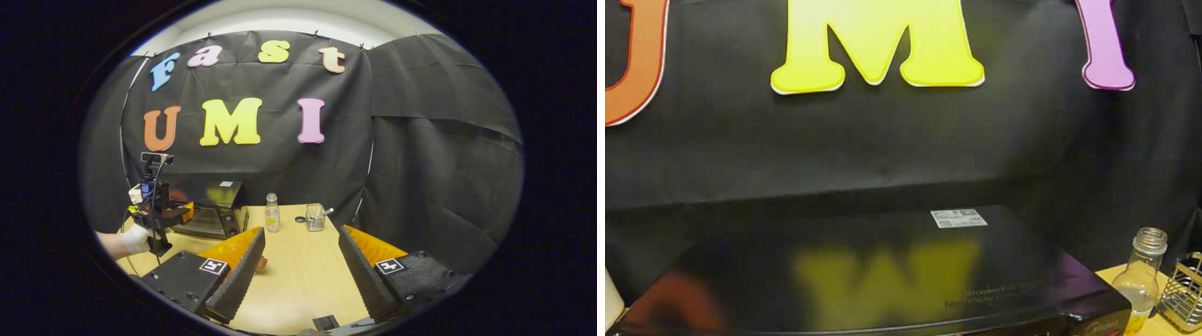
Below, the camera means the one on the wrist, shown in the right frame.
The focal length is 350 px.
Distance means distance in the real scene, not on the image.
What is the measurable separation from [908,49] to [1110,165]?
1.480 ft

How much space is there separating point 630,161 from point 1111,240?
0.891 meters

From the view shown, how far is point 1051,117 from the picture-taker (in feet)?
1.848

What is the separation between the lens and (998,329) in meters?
0.145

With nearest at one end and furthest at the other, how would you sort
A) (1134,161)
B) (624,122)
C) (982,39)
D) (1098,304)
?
(1098,304), (624,122), (982,39), (1134,161)

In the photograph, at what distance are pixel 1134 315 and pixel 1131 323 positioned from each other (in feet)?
0.035

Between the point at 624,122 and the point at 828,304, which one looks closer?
the point at 828,304

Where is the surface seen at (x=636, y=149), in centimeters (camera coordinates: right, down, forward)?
(-39.3, -4.5, 40.5)

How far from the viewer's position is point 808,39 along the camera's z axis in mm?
474

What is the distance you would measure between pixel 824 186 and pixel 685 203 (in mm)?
209

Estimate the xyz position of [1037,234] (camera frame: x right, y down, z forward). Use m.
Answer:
(0.107, 0.057, 0.255)

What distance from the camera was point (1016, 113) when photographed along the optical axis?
1.802 ft

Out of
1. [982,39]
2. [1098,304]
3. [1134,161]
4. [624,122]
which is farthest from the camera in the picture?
[1134,161]

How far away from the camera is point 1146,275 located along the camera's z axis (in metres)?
0.259

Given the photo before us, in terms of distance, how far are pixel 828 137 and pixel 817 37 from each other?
176mm

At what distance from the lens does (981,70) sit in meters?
0.535

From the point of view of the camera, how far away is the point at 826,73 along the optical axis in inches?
18.97

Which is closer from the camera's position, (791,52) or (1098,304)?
(1098,304)

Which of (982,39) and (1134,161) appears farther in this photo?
(1134,161)

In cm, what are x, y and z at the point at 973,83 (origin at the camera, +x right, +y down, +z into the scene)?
(11.4, -15.5, 53.2)

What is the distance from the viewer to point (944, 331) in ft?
0.475

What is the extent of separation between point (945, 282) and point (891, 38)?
17.24 inches

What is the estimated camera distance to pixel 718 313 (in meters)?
0.151
